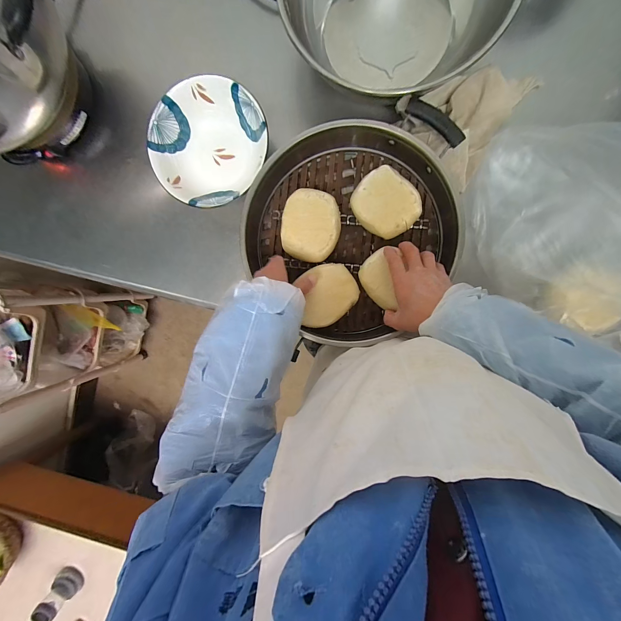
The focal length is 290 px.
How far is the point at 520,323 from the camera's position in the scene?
305mm

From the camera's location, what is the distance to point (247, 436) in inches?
12.54

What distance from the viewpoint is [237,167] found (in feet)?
1.71

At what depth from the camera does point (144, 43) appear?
0.54m

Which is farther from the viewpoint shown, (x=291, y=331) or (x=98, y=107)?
(x=98, y=107)

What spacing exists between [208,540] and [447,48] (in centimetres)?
71.6

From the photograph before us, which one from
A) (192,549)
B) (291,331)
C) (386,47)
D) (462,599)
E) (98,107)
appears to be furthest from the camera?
(98,107)

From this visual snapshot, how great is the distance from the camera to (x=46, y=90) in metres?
0.43

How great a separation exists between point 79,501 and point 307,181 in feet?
4.05

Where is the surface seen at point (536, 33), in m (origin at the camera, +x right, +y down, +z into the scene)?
(0.368, -0.451, 0.466)

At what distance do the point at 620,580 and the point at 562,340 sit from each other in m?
0.21

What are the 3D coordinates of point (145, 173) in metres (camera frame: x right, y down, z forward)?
(-0.322, -0.266, 0.558)

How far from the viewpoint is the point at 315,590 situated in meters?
0.13

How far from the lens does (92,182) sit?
1.869 feet

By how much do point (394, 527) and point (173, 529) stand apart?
0.19 metres

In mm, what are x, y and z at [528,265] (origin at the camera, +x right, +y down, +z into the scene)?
(303, -62, 400)

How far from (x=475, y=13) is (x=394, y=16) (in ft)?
0.42

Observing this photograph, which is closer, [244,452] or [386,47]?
[244,452]

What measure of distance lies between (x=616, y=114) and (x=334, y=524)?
0.71 m

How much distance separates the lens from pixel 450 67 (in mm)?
458

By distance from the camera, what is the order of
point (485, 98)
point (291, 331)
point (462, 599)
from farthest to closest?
point (485, 98)
point (291, 331)
point (462, 599)

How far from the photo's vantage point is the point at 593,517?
144mm

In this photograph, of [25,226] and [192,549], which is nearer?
[192,549]
